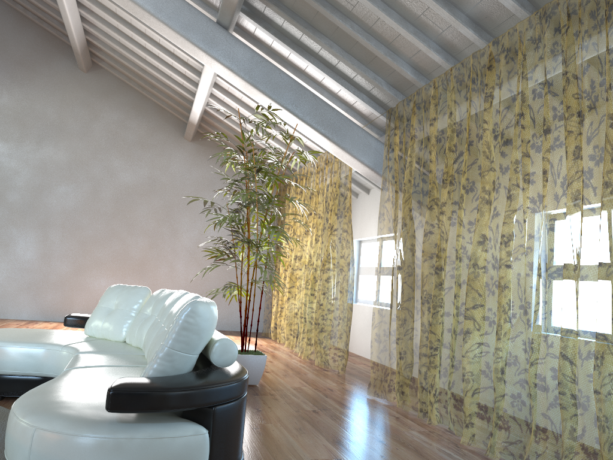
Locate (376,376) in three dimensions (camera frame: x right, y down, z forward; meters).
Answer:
(1.37, 2.87, 10.39)

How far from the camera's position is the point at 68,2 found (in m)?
6.57

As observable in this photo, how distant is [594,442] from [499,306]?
4747 millimetres

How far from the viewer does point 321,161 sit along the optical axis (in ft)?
42.4

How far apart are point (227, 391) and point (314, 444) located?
124 centimetres

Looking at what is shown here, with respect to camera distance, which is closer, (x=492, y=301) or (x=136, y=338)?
(x=136, y=338)

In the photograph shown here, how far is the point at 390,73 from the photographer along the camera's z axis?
4681 mm

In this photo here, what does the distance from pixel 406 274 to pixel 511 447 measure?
791 cm

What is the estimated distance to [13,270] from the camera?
8.28 metres

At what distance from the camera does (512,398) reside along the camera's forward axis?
791cm

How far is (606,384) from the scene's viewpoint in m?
9.71

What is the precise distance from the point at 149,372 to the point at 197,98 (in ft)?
18.2

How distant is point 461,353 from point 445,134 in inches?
160

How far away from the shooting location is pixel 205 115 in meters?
8.20

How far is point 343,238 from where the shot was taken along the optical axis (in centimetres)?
1769

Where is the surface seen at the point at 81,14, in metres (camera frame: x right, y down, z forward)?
(-3.11, -2.97, 7.32)

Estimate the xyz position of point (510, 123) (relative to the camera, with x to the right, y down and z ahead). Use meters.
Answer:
(3.35, -1.76, 8.72)

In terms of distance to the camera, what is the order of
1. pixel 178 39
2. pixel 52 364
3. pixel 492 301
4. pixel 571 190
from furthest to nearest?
pixel 571 190 > pixel 492 301 > pixel 178 39 > pixel 52 364

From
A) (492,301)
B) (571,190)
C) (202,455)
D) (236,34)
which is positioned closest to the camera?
(202,455)

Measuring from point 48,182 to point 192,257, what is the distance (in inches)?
101

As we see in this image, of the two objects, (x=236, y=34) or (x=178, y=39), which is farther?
(x=236, y=34)

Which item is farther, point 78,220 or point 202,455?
point 78,220

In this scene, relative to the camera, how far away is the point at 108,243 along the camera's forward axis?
28.6 feet
